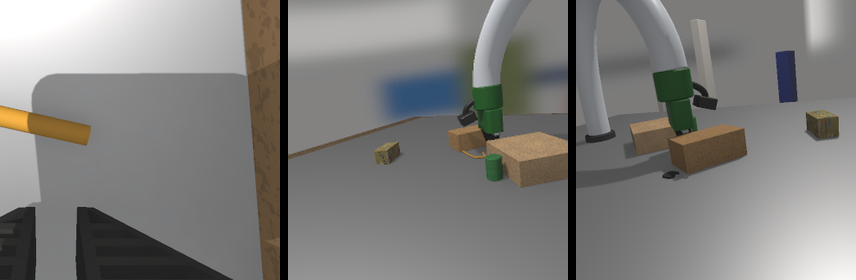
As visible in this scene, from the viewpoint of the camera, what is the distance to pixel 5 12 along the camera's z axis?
0.251ft

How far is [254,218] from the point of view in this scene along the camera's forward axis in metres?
0.108

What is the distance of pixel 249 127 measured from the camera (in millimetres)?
98

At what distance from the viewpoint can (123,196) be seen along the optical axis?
0.322ft

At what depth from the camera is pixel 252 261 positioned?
11.3 cm

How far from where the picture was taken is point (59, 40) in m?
0.081

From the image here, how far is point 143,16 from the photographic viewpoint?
0.083m

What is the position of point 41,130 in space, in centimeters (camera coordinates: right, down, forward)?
(-2.3, -0.2, 8.2)

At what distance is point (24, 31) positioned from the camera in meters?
0.079

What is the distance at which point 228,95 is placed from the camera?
94mm

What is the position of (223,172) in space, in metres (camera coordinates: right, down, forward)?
(0.021, 0.008, 0.101)

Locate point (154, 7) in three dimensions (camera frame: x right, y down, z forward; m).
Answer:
(0.003, -0.029, 0.083)
